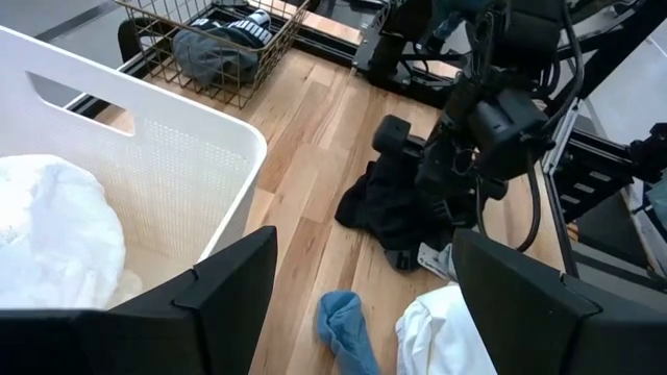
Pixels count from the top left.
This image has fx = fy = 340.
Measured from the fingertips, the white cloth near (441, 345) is 29.8 cm away.
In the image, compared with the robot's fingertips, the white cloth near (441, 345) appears lower.
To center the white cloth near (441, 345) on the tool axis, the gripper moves 10.0 cm to the right and 21.7 cm down.
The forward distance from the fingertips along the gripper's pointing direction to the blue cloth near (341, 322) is 19.6 cm.
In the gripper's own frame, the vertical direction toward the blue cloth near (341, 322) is down.
